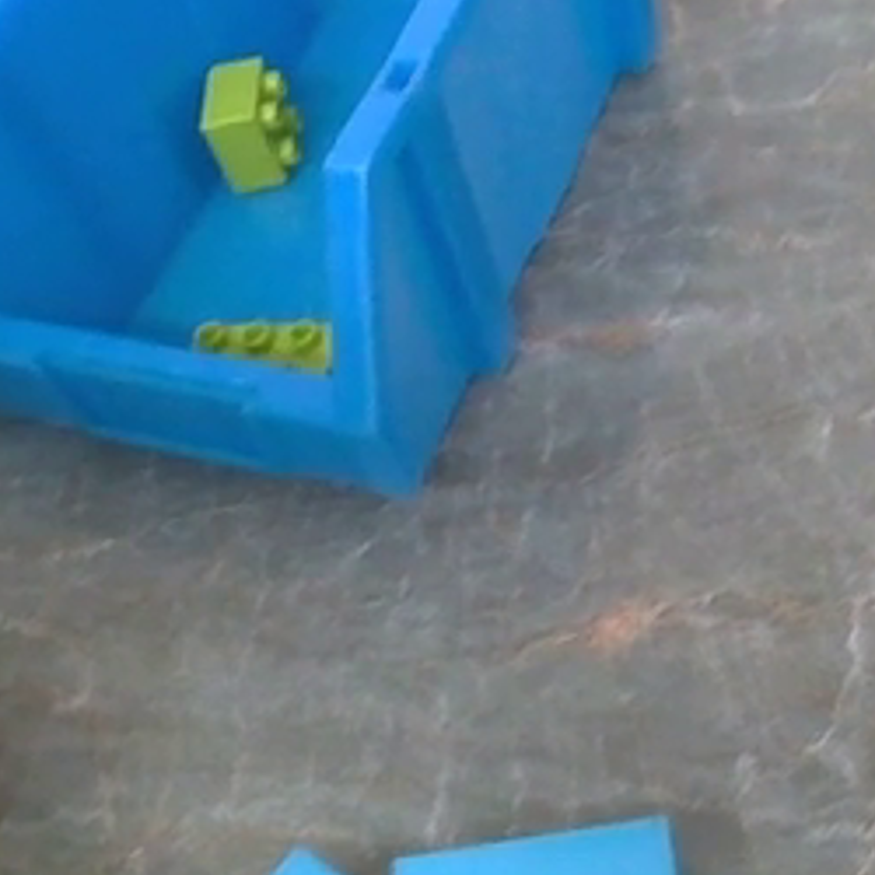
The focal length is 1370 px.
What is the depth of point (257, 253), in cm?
46.8
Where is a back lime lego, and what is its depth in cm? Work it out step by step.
Pixel: (250, 117)
Edge pixels: (228, 60), (271, 189)
Span in the image = √((271 - 228)² + (189 - 60)²) = 136 px
Actual span ≈ 4.6 cm
Depth = focal length · actual span / span in the image = 1370 · 4.6 / 136 = 46.3 cm
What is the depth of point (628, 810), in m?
0.34
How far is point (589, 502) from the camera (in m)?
0.39
